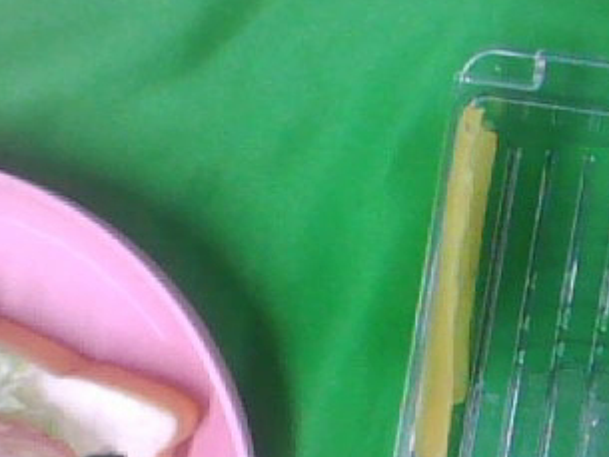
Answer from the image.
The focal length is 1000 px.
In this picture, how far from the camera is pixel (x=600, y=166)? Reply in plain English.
Seen from the camera, pixel (x=600, y=166) lies at a depth of 28.6 cm.
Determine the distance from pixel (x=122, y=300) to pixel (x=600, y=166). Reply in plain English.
Going straight from pixel (x=122, y=300) to pixel (x=600, y=166) covers 14.7 cm.
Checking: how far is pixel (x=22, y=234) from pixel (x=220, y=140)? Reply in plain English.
Between pixel (x=22, y=234) and pixel (x=220, y=140), the distance is 6.6 cm.
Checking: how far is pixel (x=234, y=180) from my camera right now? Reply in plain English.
Pixel (x=234, y=180) lies at roughly 30.7 cm from the camera.
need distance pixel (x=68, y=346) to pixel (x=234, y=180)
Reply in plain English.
The distance of pixel (x=68, y=346) from pixel (x=234, y=180) is about 7.2 cm.
